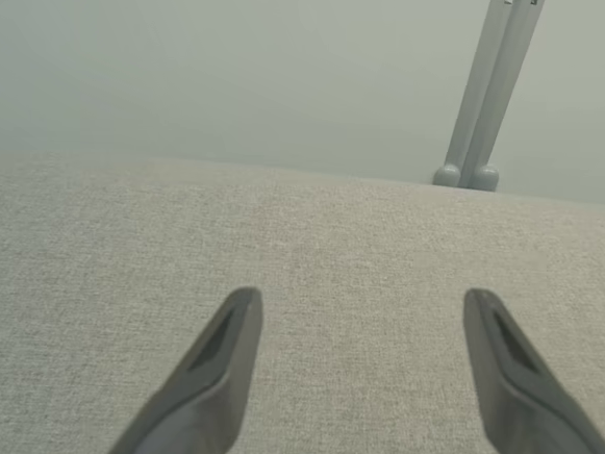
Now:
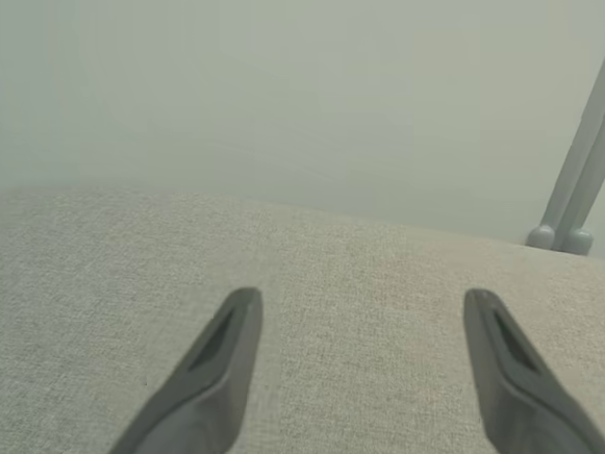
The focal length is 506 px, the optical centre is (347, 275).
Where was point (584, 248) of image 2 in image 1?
[492, 184]
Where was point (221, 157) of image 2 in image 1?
[88, 107]
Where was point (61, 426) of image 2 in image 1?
out of view
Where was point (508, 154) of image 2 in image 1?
[405, 88]
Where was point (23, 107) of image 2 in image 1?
out of view
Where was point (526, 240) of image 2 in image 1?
[433, 179]
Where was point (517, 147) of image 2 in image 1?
[413, 80]
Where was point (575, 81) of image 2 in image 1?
[468, 5]
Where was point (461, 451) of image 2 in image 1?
[307, 418]
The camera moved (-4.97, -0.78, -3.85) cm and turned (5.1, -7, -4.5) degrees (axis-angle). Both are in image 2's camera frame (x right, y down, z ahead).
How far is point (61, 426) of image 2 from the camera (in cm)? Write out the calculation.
Same point in image 1: out of view, so can't triangulate
Depth by eye ~ 21.6 cm
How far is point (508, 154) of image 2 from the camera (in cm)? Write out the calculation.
Same point in image 1: (405, 88)
Lens distortion: small
With the camera's turn undone = (405, 88) rotated by (-5.1, 7, 4.5) degrees = (479, 141)
Disparity in x = 479 - 508 = -29 px
Pixels from centre = 479 - 347 = 132 px
Depth = (focal length * move right - pixels from centre * move ahead) / disparity = (506 * (-4.97) - 132 * (-3.85)) / (-29) = (-2514.82 - (-508.2)) / (-29) = -2006.62 / (-29) = 69.2 cm
